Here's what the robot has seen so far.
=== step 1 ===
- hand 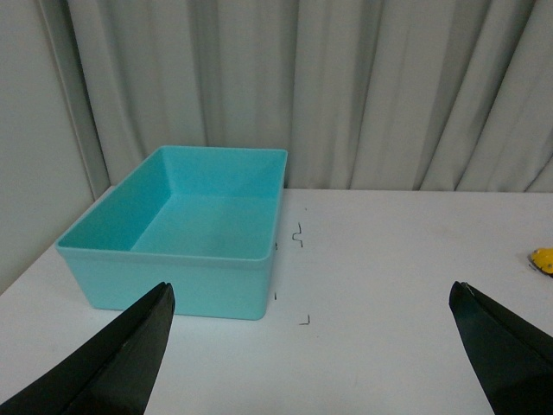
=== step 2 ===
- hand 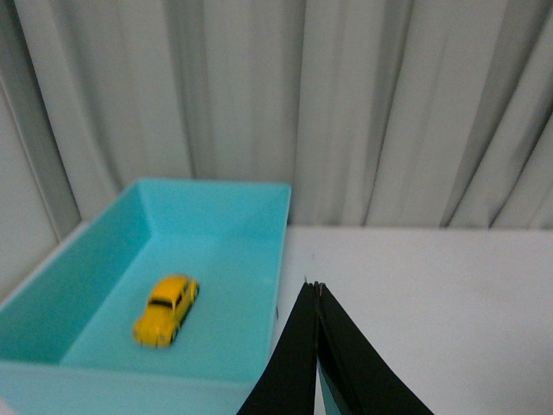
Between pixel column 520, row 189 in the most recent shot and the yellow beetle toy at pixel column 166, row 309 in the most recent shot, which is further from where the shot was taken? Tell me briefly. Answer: My answer is pixel column 520, row 189 in the most recent shot.
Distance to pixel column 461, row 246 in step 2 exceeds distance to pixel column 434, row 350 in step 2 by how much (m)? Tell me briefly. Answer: My estimate is 0.163m.
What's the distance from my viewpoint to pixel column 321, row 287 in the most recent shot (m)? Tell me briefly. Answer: Around 0.096m.
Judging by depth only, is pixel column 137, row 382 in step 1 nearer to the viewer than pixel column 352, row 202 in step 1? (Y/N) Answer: Y
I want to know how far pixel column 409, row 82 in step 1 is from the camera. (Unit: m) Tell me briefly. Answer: Maybe 0.553m.
